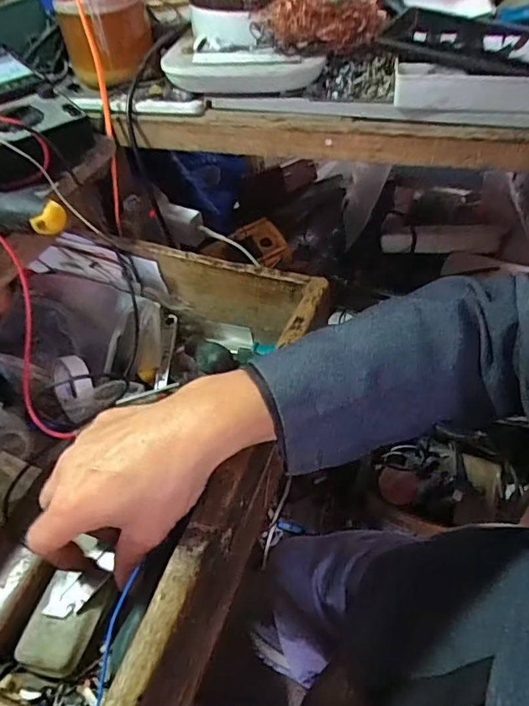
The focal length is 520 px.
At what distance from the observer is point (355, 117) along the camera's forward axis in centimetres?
49.2

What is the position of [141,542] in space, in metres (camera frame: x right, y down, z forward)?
(-0.076, 0.117, 0.321)

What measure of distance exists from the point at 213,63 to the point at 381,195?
43.9cm

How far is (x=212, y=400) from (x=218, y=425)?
0.02 m

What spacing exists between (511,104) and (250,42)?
256 mm

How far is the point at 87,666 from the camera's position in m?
0.35

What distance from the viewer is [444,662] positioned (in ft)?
1.26

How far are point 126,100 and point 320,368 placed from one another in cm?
37.8

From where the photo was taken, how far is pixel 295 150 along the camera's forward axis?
51.6 cm

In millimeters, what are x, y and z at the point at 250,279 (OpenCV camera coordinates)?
(-13, -71, 506)

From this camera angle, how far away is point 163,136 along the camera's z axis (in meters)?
0.55

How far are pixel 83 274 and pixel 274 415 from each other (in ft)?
1.07

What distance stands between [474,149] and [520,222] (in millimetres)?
404

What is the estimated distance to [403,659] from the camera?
0.44 meters

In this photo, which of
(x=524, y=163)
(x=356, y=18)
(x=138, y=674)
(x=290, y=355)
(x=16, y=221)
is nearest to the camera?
(x=138, y=674)

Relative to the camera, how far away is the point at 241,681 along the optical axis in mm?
863

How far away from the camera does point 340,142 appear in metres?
0.50

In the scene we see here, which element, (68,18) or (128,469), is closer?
(128,469)

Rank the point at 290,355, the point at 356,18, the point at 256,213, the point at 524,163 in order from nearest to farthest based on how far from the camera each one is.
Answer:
the point at 290,355
the point at 524,163
the point at 356,18
the point at 256,213

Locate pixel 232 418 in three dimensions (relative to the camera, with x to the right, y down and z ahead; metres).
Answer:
(-0.019, 0.040, 0.312)

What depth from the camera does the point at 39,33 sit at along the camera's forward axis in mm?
634

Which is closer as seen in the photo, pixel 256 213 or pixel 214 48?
pixel 214 48
